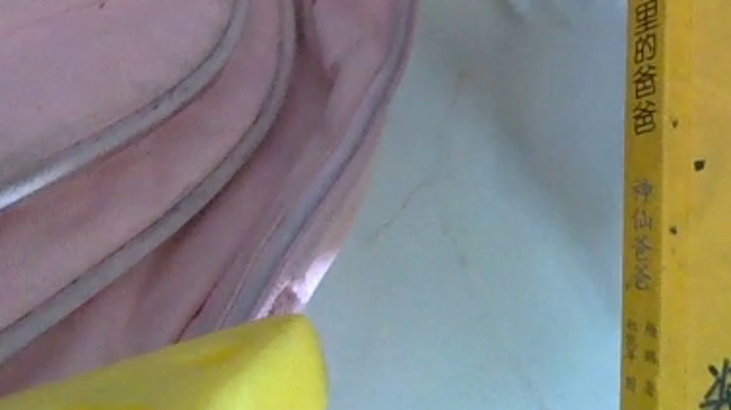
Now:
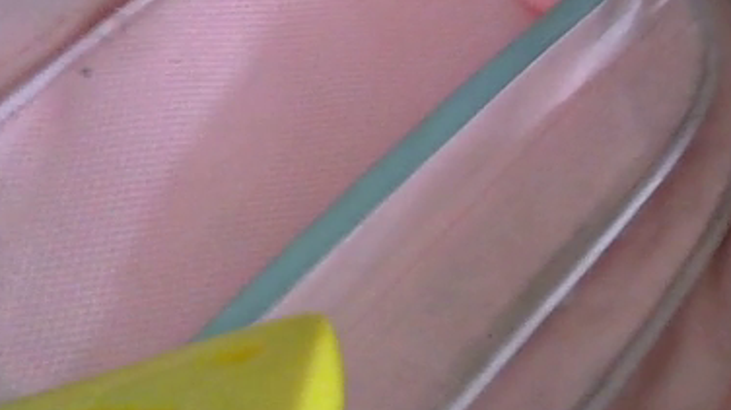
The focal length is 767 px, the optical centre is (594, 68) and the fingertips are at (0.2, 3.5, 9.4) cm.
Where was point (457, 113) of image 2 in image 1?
out of view
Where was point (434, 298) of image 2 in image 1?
out of view
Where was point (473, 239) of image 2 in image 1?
out of view
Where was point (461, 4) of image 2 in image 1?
out of view
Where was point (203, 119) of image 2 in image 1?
out of view
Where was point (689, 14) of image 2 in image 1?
out of view
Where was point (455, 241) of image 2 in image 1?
out of view
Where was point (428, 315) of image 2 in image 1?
out of view
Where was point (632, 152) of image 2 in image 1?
[84, 107]
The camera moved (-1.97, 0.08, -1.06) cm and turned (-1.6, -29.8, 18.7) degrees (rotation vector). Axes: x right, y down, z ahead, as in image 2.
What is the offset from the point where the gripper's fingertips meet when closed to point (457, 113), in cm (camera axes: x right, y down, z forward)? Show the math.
In image 1: out of view, so can't triangulate
Depth ≈ 21.9 cm
Right of the camera = (x - centre x) · depth / focal length = (457 - 594) · 21.9 / 767 = -3.9 cm
Down from the camera = (y - centre y) · depth / focal length = (113 - 68) · 21.9 / 767 = 1.3 cm
From the fingertips = (right, down, depth) - fingertips = (-3.9, 1.3, 21.9) - (0.2, 3.5, 9.4) = (-4.1, -2.2, 12.5) cm
Between the fingers? no
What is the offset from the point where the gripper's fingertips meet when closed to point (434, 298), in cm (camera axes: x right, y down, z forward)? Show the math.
In image 1: out of view, so can't triangulate
Depth ≈ 19.7 cm
Right of the camera = (x - centre x) · depth / focal length = (434 - 594) · 19.7 / 767 = -4.1 cm
Down from the camera = (y - centre y) · depth / focal length = (298 - 68) · 19.7 / 767 = 5.9 cm
From the fingertips = (right, down, depth) - fingertips = (-4.1, 5.9, 19.7) - (0.2, 3.5, 9.4) = (-4.3, 2.4, 10.3) cm
Between the fingers? no
